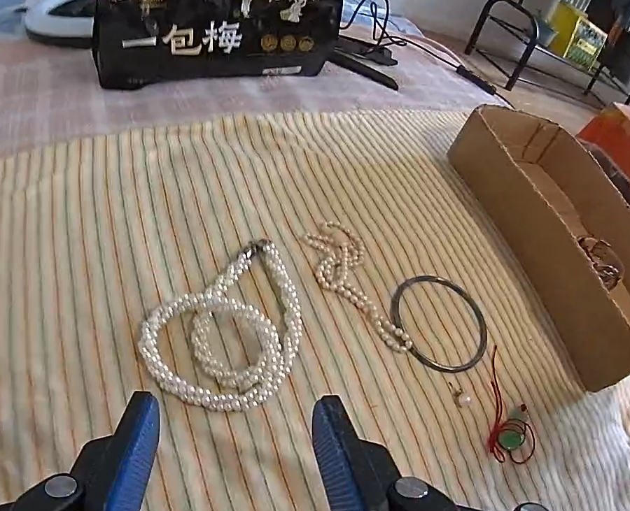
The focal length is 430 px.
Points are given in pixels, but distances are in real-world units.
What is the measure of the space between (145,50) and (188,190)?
0.15 m

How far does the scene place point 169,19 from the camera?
12.40 inches

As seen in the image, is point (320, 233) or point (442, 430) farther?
point (320, 233)

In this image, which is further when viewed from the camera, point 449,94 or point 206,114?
point 449,94

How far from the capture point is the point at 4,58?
340 mm

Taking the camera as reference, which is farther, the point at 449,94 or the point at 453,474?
the point at 449,94

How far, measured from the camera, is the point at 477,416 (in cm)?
23.3

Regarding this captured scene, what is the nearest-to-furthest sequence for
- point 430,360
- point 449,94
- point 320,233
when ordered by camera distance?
point 430,360 < point 320,233 < point 449,94

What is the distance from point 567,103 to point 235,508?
2.62 metres

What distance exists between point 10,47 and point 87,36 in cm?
10.3

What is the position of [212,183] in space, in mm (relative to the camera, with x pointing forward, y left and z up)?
(283, 68, 49)

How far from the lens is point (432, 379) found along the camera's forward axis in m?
0.24

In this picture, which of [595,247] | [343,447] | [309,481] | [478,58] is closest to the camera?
[343,447]

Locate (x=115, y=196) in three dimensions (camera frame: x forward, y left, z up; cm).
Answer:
(25.5, 12.6, 4.0)

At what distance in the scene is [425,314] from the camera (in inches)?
10.56

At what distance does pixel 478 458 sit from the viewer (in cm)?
21.6

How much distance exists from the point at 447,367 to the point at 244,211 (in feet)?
0.53

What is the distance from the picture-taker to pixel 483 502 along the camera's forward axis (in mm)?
199

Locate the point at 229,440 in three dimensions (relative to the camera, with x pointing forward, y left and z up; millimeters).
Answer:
(183, 38, -85)

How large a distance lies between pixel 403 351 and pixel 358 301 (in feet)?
0.13

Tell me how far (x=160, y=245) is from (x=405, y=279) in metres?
0.16

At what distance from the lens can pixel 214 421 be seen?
18.7 centimetres

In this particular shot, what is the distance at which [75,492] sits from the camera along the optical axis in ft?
0.21
